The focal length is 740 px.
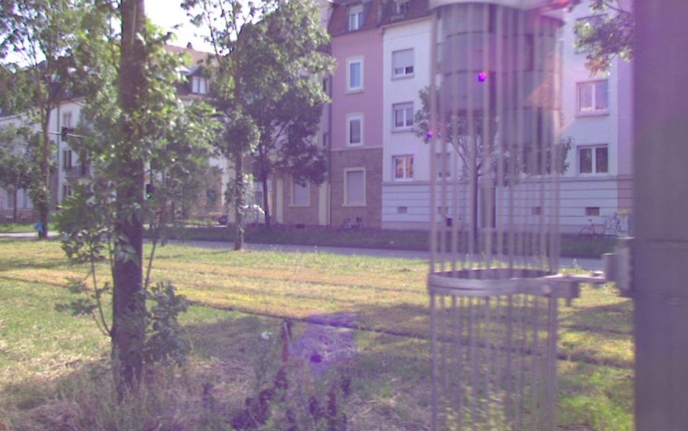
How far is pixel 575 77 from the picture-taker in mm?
36136

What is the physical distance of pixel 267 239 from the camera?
37818 mm

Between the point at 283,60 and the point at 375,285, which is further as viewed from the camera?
the point at 283,60

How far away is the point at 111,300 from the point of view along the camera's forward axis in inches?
401

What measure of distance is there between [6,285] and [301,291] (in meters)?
5.11

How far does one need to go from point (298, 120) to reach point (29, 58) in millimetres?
13140

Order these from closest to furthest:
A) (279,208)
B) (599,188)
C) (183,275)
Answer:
(183,275) < (599,188) < (279,208)

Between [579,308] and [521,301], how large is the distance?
3.06 feet

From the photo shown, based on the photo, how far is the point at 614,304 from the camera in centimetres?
944

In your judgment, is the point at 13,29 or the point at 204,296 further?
the point at 13,29

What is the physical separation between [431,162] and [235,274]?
40.8ft

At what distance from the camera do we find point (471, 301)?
986 centimetres

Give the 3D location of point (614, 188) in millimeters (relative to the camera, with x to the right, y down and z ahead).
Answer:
(12944, -1276, 34821)

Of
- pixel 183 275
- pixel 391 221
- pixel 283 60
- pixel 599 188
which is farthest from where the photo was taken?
pixel 391 221

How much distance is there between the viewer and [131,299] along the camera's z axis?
10553 mm

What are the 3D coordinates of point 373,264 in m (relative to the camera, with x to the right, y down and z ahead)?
(0.69, 1.07, 16.74)

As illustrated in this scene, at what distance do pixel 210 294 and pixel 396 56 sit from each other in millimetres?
35114

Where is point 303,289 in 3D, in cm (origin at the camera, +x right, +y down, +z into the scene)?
(-62, 111, 1154)

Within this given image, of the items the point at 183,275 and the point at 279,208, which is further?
the point at 279,208

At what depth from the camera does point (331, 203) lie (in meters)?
47.8

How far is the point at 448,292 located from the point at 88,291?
18.2 feet

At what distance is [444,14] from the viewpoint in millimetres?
2440

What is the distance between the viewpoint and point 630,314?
852 centimetres
